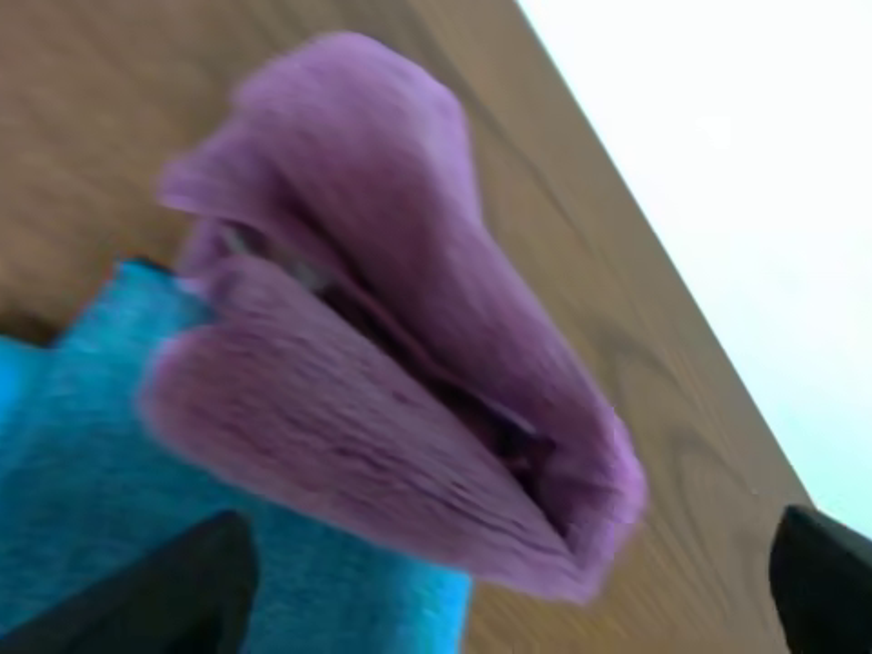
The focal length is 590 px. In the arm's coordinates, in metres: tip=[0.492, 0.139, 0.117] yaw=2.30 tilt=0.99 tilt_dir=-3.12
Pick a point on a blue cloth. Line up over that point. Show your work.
Blue cloth: at (51, 491)
Where the gripper would land: (333, 517)
Error right in the picture: about -0.046 m
Error up in the picture: about 0.005 m
Picture right, in the arm's axes = (cos(yaw), sin(yaw)) = (cos(2.30), sin(2.30)) = (-0.666, 0.746)
Picture up, in the arm's axes = (-sin(yaw), cos(yaw)) = (-0.746, -0.666)
Move = error right * picture right + error up * picture up = -0.046 * (-0.666, 0.746) + 0.005 * (-0.746, -0.666) = (0.027, -0.038) m
New position = tip + move = (0.492, 0.139) + (0.027, -0.038) = (0.519, 0.101) m
Distance to move = sqrt(0.027^2 + (-0.038)^2) = 0.047 m
Lined up before moving (within 0.02 m)? 0.047 >= 0.02, so no
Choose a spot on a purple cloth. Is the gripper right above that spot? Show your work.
Purple cloth: at (382, 396)
Where the gripper would land: (333, 517)
Error right in the picture: about 0.007 m
Error up in the picture: about 0.027 m
Picture right, in the arm's axes = (cos(yaw), sin(yaw)) = (cos(2.30), sin(2.30)) = (-0.666, 0.746)
Picture up, in the arm's axes = (-sin(yaw), cos(yaw)) = (-0.746, -0.666)
Move = error right * picture right + error up * picture up = 0.007 * (-0.666, 0.746) + 0.027 * (-0.746, -0.666) = (-0.025, -0.013) m
New position = tip + move = (0.492, 0.139) + (-0.025, -0.013) = (0.467, 0.126) m
Distance to move = sqrt((-0.025)^2 + (-0.013)^2) = 0.028 m
Lined up (within 0.02 m)? 0.028 >= 0.02, so no
